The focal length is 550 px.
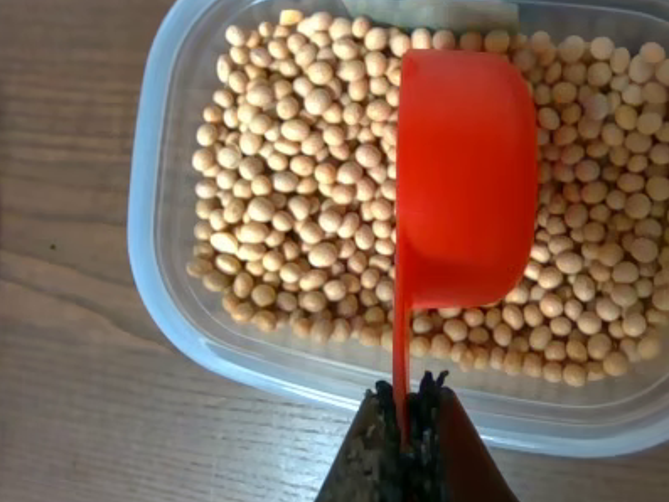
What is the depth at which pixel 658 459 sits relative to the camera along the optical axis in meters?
0.18

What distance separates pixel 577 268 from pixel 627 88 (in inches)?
1.94

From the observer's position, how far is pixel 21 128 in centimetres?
26.5

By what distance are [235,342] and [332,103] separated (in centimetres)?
7.3

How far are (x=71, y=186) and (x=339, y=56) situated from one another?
15.8 centimetres

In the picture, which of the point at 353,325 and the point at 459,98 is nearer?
the point at 459,98

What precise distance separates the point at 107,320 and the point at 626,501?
223 mm

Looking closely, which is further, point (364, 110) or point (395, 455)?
point (364, 110)

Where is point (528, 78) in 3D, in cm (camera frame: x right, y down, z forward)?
(5.3, -4.7, 14.3)

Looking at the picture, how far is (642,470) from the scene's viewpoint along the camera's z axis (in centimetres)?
18.2

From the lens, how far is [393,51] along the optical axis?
15.2 centimetres

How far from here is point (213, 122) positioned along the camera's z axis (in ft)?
0.54

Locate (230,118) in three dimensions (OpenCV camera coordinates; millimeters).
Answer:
(-30, -39, 163)

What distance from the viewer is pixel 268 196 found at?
163 millimetres

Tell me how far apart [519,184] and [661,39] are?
0.06 metres

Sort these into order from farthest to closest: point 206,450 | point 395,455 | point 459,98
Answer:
point 206,450
point 459,98
point 395,455

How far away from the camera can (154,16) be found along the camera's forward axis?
0.24m

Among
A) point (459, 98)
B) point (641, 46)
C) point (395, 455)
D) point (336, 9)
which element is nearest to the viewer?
point (395, 455)

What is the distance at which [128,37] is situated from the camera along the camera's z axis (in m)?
0.24

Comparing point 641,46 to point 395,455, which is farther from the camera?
point 641,46

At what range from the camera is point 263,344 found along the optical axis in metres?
0.15

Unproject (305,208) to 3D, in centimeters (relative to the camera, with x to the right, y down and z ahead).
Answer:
(-0.8, -1.3, 16.1)

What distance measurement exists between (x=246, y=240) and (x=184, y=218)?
0.02 metres
